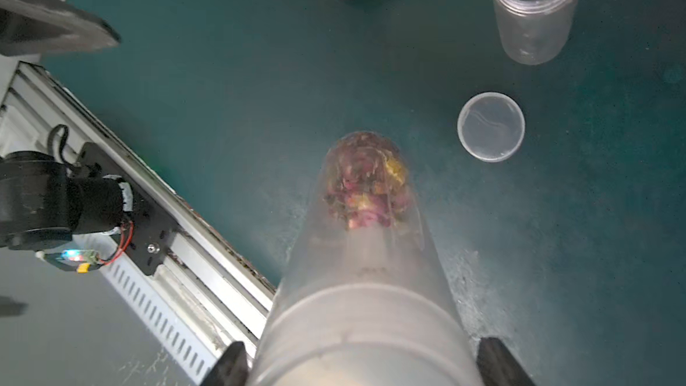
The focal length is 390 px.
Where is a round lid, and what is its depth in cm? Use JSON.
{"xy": [490, 119], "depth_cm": 34.4}
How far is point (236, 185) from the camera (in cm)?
44.4
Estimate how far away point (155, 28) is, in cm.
52.4
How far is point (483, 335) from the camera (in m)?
0.329
